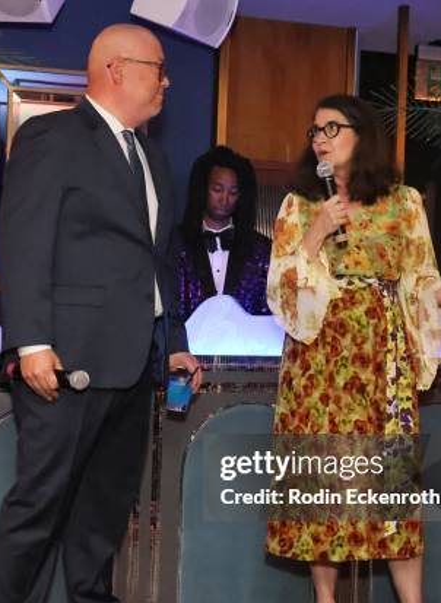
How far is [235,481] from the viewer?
3.44 meters

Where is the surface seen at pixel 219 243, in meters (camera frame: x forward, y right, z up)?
(5.43, 0.00, 0.27)

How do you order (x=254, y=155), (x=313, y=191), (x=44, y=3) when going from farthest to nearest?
(x=254, y=155) > (x=44, y=3) > (x=313, y=191)

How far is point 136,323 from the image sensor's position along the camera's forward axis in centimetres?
284

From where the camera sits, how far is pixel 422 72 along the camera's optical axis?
801 cm

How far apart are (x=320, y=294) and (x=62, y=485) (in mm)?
825

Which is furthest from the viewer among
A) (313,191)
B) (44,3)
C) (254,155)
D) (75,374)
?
(254,155)

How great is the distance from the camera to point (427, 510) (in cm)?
365

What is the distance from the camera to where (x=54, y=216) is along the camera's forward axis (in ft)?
8.93

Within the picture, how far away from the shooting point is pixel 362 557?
3111 millimetres

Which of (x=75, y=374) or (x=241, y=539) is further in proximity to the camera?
(x=241, y=539)

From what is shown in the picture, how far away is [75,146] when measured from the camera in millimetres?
2794

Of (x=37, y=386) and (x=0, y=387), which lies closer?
(x=37, y=386)

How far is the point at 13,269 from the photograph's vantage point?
8.85 feet

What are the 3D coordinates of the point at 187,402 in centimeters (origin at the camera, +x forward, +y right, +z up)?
(318, -9, -27)

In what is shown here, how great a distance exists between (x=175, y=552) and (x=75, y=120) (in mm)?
1303

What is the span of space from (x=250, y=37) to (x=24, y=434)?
4971mm

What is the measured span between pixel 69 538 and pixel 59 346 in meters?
0.57

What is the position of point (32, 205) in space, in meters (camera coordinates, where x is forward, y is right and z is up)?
(2.71, -0.43, 0.22)

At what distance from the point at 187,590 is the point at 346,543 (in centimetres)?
55

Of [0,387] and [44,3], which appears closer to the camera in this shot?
[0,387]

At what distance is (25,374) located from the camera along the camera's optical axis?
8.80 feet

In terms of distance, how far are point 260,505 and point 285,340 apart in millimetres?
558
